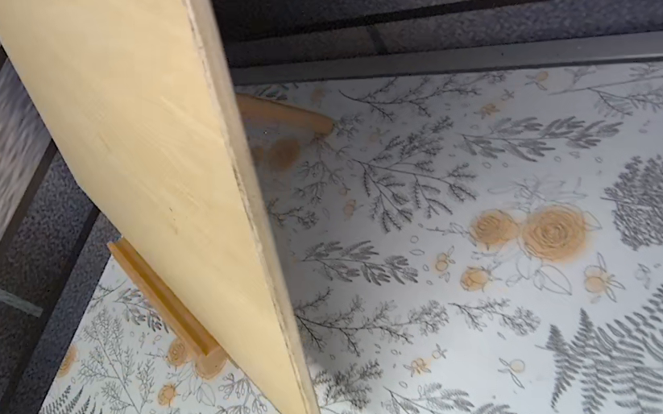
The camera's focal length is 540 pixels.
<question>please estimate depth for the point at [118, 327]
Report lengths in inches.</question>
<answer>21.3</answer>
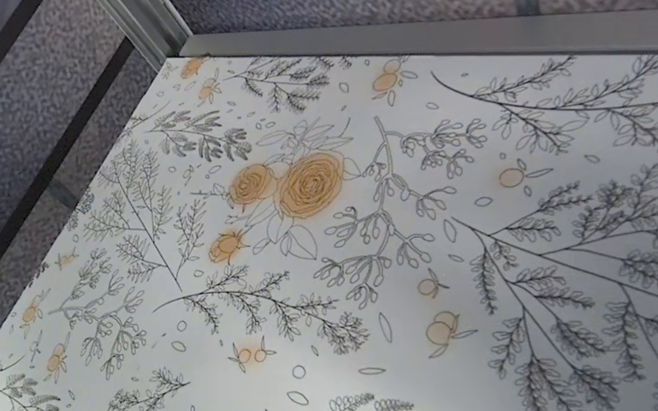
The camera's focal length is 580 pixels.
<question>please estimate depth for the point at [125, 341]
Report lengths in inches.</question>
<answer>12.3</answer>
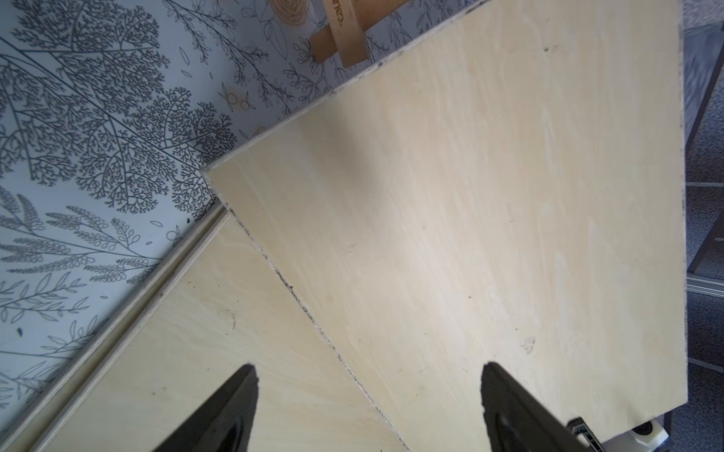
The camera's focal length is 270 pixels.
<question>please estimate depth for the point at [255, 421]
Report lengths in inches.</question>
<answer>8.8</answer>
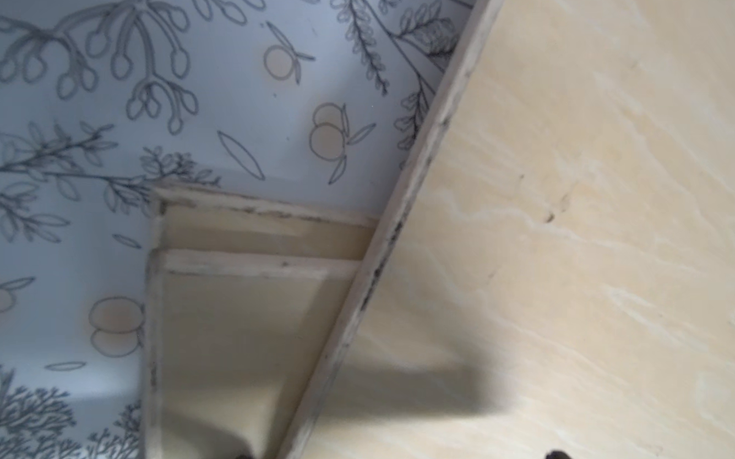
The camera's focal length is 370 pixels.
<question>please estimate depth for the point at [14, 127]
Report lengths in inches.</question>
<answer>3.3</answer>
